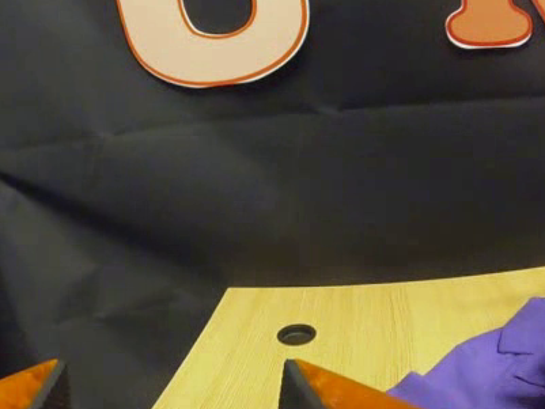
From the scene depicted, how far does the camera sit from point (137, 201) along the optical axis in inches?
28.87

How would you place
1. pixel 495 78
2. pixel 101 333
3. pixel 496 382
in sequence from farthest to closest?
pixel 101 333 > pixel 495 78 > pixel 496 382

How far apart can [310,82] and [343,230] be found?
27.4cm

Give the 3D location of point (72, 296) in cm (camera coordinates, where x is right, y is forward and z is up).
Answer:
(-39.0, 78.8, -21.9)

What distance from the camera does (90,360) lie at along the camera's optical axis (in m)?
0.794

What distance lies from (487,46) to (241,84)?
37.1cm

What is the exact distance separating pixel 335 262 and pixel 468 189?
26.5 centimetres

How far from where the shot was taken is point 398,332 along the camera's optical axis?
23.69 inches

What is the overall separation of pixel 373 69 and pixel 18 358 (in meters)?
0.908

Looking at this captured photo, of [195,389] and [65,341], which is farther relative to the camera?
[65,341]

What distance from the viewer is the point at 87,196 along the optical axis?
2.436 feet

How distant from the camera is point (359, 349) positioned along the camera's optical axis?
0.577m

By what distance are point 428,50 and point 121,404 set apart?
93.3 centimetres

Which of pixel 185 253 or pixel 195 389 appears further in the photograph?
pixel 185 253

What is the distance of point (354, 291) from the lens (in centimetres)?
73.7

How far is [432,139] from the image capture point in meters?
0.609

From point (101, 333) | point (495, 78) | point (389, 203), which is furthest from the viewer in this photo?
point (101, 333)

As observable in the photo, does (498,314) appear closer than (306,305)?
Yes

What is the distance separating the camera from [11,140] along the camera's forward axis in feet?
2.358

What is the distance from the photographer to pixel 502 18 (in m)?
0.488

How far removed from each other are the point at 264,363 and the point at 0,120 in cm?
68.9

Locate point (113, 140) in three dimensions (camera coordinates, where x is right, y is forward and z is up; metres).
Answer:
(-0.267, 0.692, 0.123)

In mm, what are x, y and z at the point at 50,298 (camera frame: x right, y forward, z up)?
(-434, 776, -225)
